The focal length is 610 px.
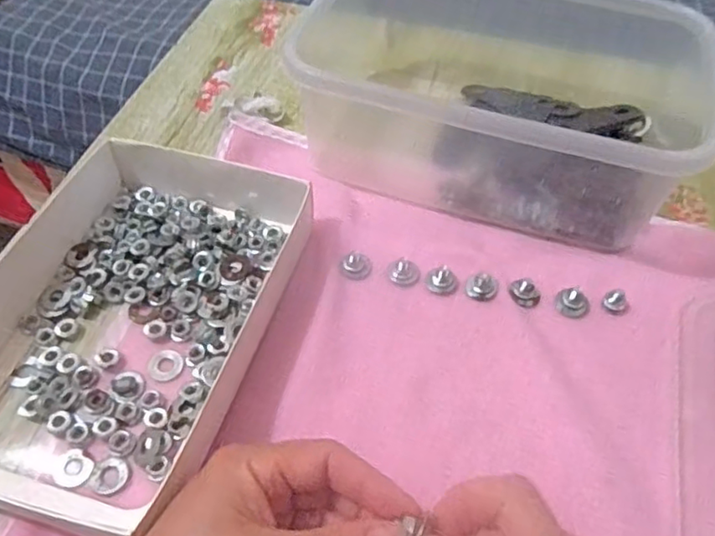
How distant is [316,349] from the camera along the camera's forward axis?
1.075 ft

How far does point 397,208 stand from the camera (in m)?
0.39

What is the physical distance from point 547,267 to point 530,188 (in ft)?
0.20

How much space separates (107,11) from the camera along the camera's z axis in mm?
695

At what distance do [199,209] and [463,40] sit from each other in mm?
282

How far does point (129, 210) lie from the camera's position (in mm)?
385

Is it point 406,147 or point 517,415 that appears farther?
point 406,147

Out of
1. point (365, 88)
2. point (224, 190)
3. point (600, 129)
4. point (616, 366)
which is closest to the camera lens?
point (616, 366)

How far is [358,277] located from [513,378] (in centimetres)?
10.4

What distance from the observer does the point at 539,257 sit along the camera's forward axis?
0.36m

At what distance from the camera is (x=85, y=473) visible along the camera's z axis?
0.950ft

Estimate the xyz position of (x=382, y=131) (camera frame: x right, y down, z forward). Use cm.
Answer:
(1.8, -9.8, 43.8)

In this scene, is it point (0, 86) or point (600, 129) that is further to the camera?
point (0, 86)

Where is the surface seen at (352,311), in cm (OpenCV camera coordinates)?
(-0.3, 2.5, 34.4)

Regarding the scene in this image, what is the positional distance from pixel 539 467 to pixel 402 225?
0.536 feet

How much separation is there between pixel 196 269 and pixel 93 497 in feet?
0.42

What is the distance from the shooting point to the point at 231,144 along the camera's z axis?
0.42 m

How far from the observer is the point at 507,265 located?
36.1 cm

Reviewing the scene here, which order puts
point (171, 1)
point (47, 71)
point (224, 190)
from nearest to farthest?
1. point (224, 190)
2. point (47, 71)
3. point (171, 1)

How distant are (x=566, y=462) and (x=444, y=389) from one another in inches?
2.62

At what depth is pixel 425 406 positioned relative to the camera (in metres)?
0.31

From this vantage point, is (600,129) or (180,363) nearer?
(180,363)

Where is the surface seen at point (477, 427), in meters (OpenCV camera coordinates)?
(0.059, 0.079, 0.302)
